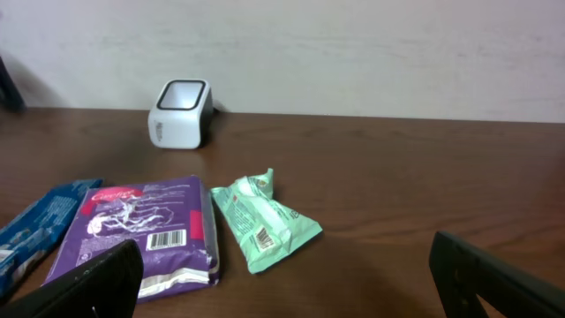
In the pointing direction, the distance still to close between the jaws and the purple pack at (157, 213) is 14.9 centimetres.
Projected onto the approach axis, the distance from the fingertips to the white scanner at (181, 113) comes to 37.6 centimetres.
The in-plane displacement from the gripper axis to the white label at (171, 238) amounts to 9.3 centimetres left and 9.3 centimetres down.
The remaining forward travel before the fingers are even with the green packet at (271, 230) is 15.8 centimetres.
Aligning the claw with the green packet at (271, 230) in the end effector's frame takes 0.9 centimetres left and 11.3 centimetres down.
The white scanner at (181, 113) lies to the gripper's left.
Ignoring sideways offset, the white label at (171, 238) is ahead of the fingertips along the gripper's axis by 12.1 centimetres.
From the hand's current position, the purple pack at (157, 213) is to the left.
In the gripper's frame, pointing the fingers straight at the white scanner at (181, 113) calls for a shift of 16.2 centimetres left and 5.5 centimetres down.
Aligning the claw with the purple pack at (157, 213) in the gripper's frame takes 11.5 centimetres left and 8.7 centimetres down.
